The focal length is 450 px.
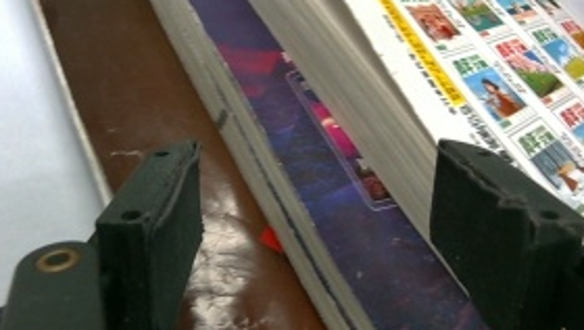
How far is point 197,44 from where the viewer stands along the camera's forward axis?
0.525 feet

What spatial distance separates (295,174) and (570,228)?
0.088 m

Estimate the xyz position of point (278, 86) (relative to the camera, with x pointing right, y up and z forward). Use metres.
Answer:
(-0.005, 0.028, 0.163)

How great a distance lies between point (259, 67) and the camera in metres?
0.164

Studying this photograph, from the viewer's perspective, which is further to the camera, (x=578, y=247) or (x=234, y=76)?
(x=234, y=76)

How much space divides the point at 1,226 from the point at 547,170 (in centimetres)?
18.6

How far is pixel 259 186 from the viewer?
0.151 metres

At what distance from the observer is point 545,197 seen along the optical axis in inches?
2.99

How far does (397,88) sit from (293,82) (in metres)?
0.038

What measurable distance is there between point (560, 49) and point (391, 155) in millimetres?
135

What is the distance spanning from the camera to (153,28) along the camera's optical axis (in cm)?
17.1

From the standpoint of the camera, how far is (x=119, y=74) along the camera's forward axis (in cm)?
15.6

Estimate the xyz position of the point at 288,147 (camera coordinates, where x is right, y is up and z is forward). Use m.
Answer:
(-0.001, 0.006, 0.151)

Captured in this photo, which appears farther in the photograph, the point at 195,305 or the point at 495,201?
the point at 195,305

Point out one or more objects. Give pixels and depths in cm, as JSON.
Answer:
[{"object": "dark brown book", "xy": [153, 99], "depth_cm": 15.5}, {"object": "thick white book", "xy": [507, 46], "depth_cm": 20.7}, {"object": "purple book", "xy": [330, 149], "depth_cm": 15.7}]

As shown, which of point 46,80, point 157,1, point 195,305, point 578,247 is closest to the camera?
point 578,247

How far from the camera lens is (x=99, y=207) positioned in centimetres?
13.6

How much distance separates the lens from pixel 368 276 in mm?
138
